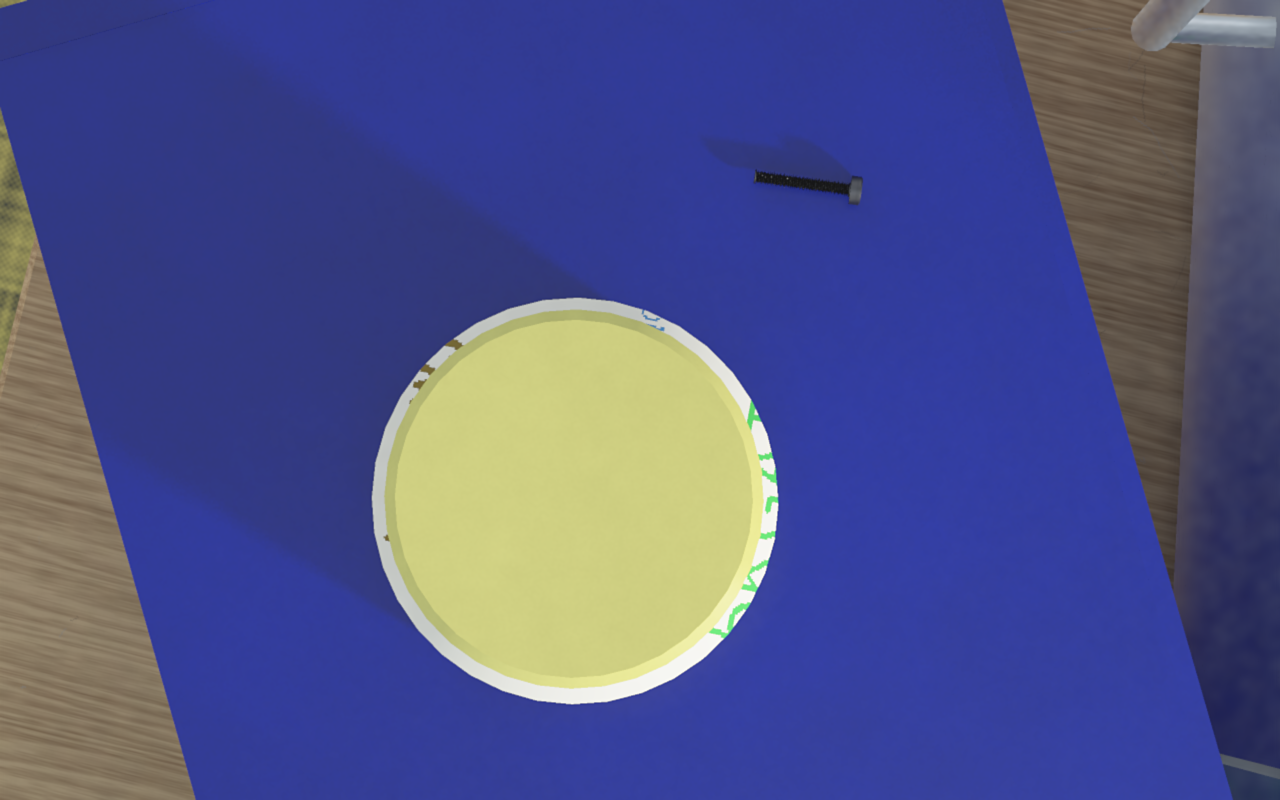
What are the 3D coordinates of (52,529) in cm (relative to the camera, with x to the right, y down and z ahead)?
(-16.8, 3.7, 170.5)

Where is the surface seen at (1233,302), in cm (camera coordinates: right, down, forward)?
(15.7, -2.6, 157.2)

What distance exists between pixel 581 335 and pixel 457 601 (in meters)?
0.053

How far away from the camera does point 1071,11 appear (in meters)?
1.710

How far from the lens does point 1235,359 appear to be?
155.9 centimetres

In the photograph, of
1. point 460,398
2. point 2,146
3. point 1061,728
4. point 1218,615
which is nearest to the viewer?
point 460,398

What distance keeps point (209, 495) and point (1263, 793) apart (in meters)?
0.434

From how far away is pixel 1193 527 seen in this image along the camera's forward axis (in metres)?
1.650

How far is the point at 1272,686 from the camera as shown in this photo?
1426 millimetres

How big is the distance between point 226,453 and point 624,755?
9.8cm

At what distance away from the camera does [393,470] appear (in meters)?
1.069

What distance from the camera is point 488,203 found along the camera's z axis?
1172mm

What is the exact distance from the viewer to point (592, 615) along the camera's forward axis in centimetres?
106.8

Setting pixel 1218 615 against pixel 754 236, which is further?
pixel 1218 615

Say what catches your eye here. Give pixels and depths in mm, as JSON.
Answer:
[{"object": "jar", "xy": [575, 500], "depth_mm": 1068}]

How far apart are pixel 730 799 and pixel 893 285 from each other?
10.6 centimetres

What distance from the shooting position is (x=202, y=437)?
1171mm

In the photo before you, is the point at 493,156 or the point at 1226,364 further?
the point at 1226,364
